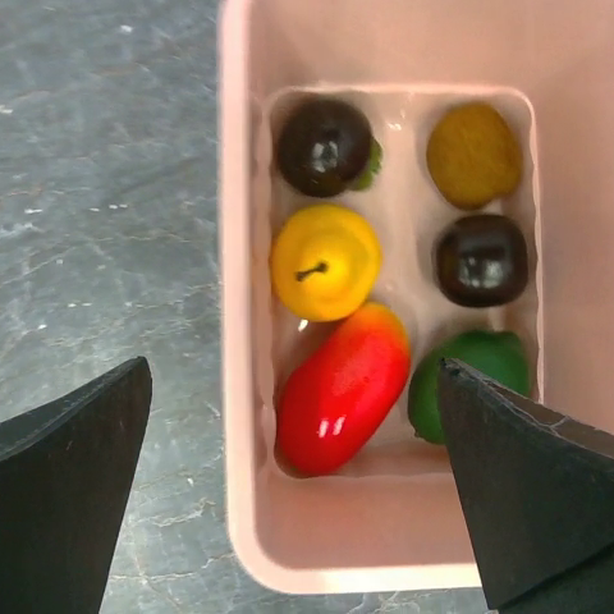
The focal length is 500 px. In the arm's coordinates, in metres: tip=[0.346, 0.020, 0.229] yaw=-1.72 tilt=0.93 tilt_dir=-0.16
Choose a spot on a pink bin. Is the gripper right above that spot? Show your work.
Pink bin: at (236, 385)
Going straight down, the gripper lands at: (286, 343)
Offset right in the picture ≈ -0.023 m
Offset up in the picture ≈ -0.015 m
Picture right, in the arm's axes = (cos(yaw), sin(yaw)) = (cos(-1.72), sin(-1.72)) = (-0.149, -0.989)
Picture up, in the arm's axes = (-sin(yaw), cos(yaw)) = (0.989, -0.149)
Move = offset right · picture right + offset up · picture up = -0.023 · (-0.149, -0.989) + (-0.015) · (0.989, -0.149) = (-0.011, 0.025) m
Goal = tip + move = (0.346, 0.020) + (-0.011, 0.025) = (0.335, 0.045) m
Length of the move = √((-0.011)² + 0.025²) = 0.027 m
Lined up (within 0.02 m)? 0.027 ≥ 0.02, so no
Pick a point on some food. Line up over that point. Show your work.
Food: at (330, 262)
Going straight down, the gripper lands at: (286, 343)
Offset right in the picture ≈ 0.025 m
Offset up in the picture ≈ 0.048 m
Picture right, in the arm's axes = (cos(yaw), sin(yaw)) = (cos(-1.72), sin(-1.72)) = (-0.149, -0.989)
Picture up, in the arm's axes = (-sin(yaw), cos(yaw)) = (0.989, -0.149)
Move = offset right · picture right + offset up · picture up = 0.025 · (-0.149, -0.989) + 0.048 · (0.989, -0.149) = (0.044, -0.032) m
Goal = tip + move = (0.346, 0.020) + (0.044, -0.032) = (0.390, -0.012) m
Length of the move = √(0.044² + (-0.032)²) = 0.054 m
Lined up before moving (within 0.02 m)? 0.054 ≥ 0.02, so no
